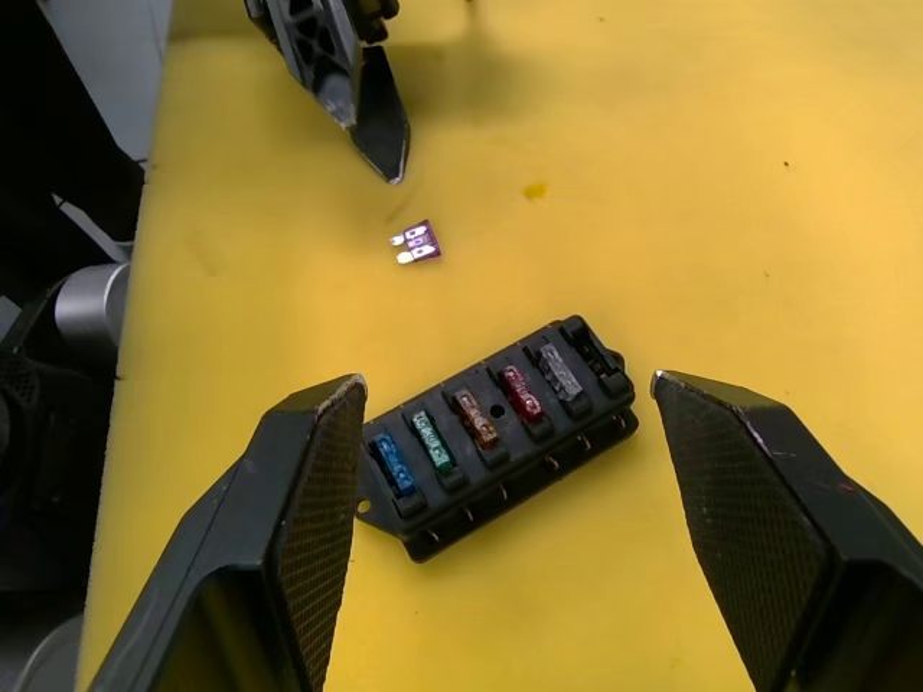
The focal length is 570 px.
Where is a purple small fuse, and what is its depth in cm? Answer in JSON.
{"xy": [421, 245], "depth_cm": 24.0}
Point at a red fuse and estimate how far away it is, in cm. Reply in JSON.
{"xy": [527, 404], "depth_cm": 18.1}
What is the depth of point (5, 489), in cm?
27.1
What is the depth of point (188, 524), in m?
0.064
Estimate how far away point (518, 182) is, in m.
0.257
